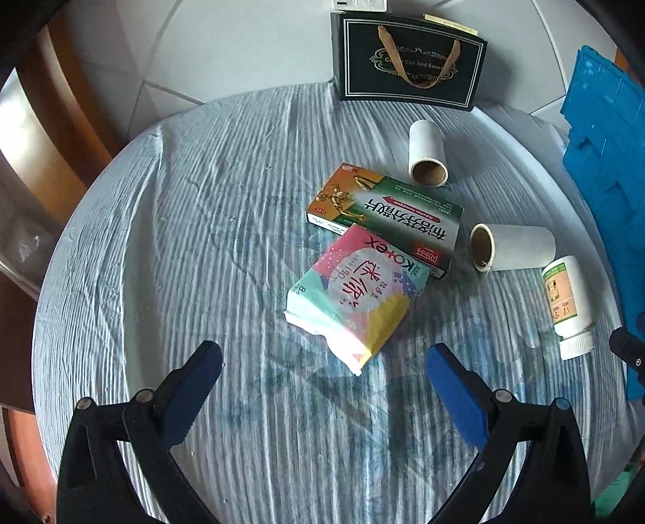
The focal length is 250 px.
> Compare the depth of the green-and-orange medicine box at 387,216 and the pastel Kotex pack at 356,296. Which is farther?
The green-and-orange medicine box is the more distant one.
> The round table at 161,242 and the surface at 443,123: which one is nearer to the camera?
The round table at 161,242 sits closer.
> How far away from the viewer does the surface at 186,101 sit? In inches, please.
Roughly 17.0 in.
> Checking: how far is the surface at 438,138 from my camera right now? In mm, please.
I'd estimate 255 mm.
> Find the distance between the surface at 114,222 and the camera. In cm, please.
Roughly 28.2 cm.
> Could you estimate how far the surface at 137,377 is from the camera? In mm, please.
Somewhere near 177 mm.
